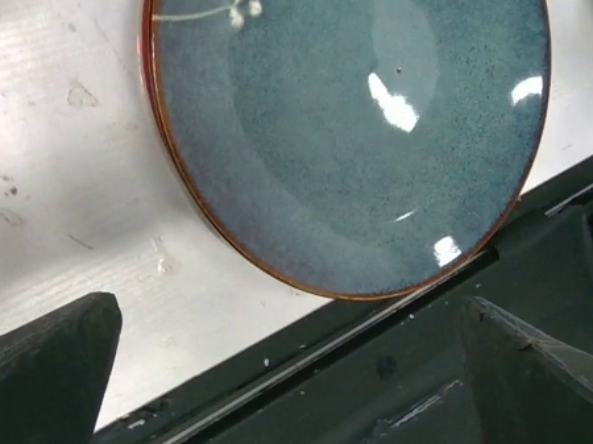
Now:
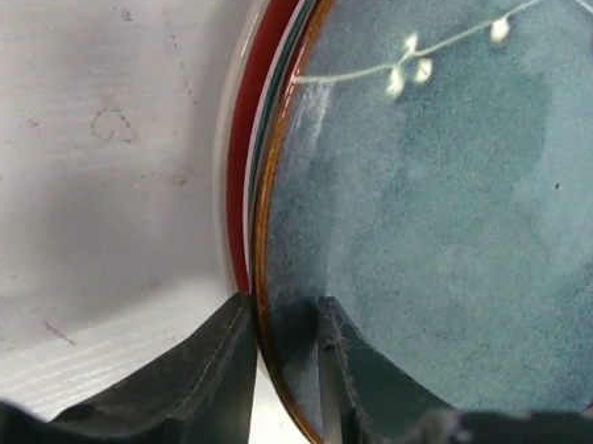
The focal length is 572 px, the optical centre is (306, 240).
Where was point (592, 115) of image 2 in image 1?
[406, 14]
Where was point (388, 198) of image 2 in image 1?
[263, 97]
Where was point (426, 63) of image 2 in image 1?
[255, 3]
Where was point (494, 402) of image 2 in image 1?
[406, 239]
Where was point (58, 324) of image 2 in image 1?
[77, 235]
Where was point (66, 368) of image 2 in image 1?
[90, 265]
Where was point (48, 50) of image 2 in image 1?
[30, 57]
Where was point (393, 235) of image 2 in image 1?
[276, 122]
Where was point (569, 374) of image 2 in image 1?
[465, 211]
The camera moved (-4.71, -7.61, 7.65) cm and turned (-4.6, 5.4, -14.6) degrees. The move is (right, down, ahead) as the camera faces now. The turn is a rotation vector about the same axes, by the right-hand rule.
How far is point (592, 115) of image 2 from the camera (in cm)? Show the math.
Match in image 1: (406, 14)
Lens distortion: small
Without the rotation = (406, 14) rotated by (4.6, -5.4, 14.6) degrees = (414, -9)
Parallax in x = 414 − 592 = -178 px
Pixels from centre = 414 − 306 = 108 px
Depth = (focal length × move right − pixels from centre × move ahead) / parallax = (572 × (-4.71) − 108 × 7.65) / (-178) = (-2694.12 − 826.2) / (-178) = -3520.32 / (-178) = 19.8 cm
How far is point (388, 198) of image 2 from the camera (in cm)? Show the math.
Match in image 1: (263, 97)
Lens distortion: small
Without the rotation = (263, 97) rotated by (4.6, -5.4, 14.6) degrees = (252, 33)
Parallax in y = 33 − 198 = -165 px
Pixels from centre = 33 − 240 = -207 px
Depth = (focal length × move down − pixels from centre × move ahead) / parallax = (572 × (-7.61) − (-207) × 7.65) / (-165) = (-4352.92 − (-1583.55)) / (-165) = -2769.37 / (-165) = 16.8 cm
